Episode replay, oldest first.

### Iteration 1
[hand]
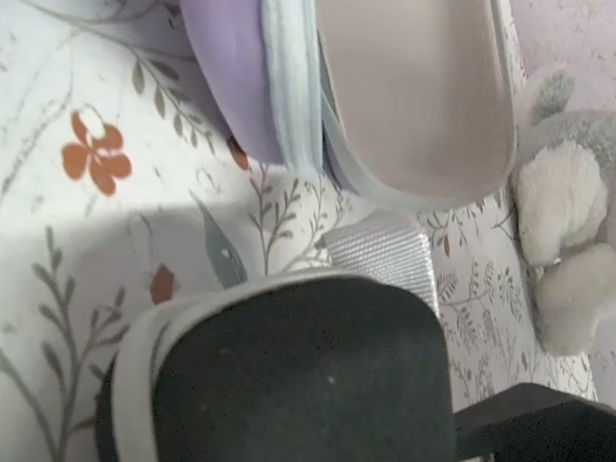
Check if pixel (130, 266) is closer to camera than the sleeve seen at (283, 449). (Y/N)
N.
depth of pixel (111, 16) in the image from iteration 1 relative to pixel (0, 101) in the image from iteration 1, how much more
Approximately 26 mm.
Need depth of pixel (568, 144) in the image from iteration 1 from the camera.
Approximately 399 mm.

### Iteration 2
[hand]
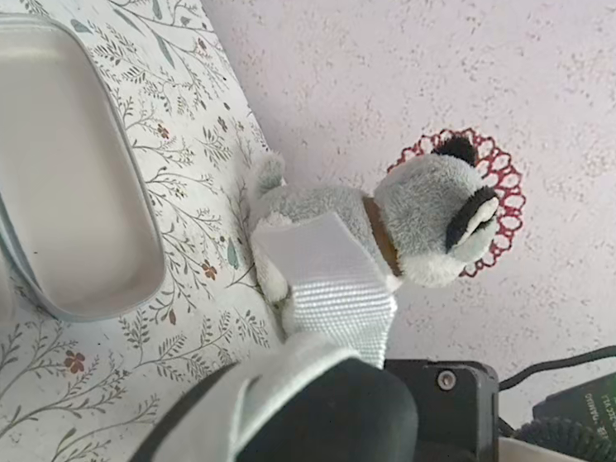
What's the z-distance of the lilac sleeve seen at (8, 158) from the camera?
Approximately 319 mm.
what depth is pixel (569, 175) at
Approximately 646 mm.

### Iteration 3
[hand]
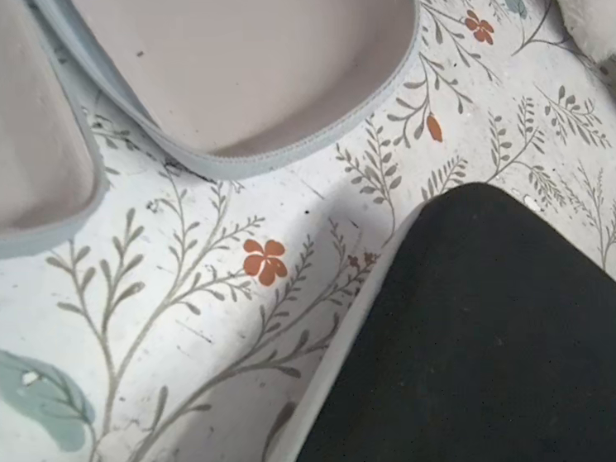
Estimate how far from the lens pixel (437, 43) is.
Approximately 248 mm.
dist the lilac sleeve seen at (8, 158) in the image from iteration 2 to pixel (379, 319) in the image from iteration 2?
Approximately 337 mm.
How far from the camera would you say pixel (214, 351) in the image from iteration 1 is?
Approximately 86 mm.
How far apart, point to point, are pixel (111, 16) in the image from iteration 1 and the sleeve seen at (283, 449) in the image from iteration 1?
Approximately 91 mm.
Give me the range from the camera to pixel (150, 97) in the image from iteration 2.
Approximately 498 mm.
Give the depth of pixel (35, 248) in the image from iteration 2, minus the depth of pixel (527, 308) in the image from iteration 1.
-86 mm.
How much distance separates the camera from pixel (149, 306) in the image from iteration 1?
Approximately 109 mm.
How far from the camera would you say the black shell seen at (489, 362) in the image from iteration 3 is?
Approximately 136 mm.
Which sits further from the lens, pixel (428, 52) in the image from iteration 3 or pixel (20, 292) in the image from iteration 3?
Pixel (428, 52) in the image from iteration 3.
